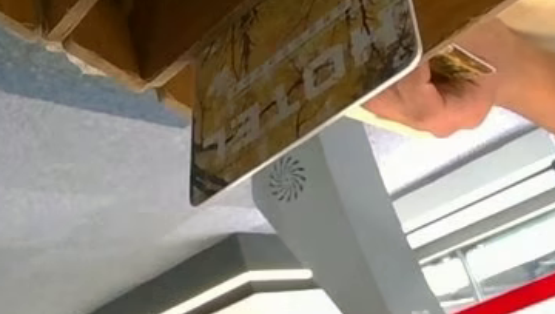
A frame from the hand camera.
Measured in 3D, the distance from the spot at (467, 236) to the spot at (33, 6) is 4.0m.
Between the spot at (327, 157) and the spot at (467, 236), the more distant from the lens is the spot at (467, 236).
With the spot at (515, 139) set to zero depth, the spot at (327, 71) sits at -3.2m.
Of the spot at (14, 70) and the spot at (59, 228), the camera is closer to the spot at (14, 70).
